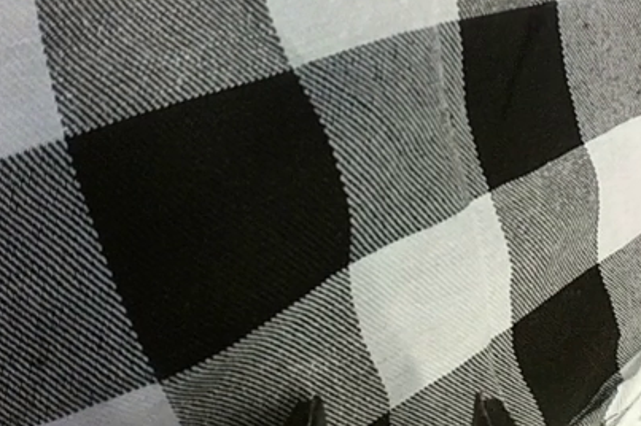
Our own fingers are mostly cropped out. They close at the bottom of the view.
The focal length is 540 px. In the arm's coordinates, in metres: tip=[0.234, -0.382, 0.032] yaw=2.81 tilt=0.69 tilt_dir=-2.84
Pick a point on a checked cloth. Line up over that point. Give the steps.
Checked cloth: at (306, 75)
Going straight down, the gripper lands at: (361, 395)
Error right in the image ≈ -0.009 m
Error up in the image ≈ 0.066 m
Image right, in the arm's axes = (cos(yaw), sin(yaw)) = (cos(2.81), sin(2.81)) = (-0.946, 0.326)
Image up, in the arm's axes = (-sin(yaw), cos(yaw)) = (-0.326, -0.946)
Move = error right · image right + error up · image up = -0.009 · (-0.946, 0.326) + 0.066 · (-0.326, -0.946) = (-0.013, -0.065) m
New position = tip + move = (0.234, -0.382) + (-0.013, -0.065) = (0.221, -0.447) m
Length of the move = √((-0.013)² + (-0.065)²) = 0.066 m
Lined up already (within 0.02 m)? 0.066 ≥ 0.02, so no
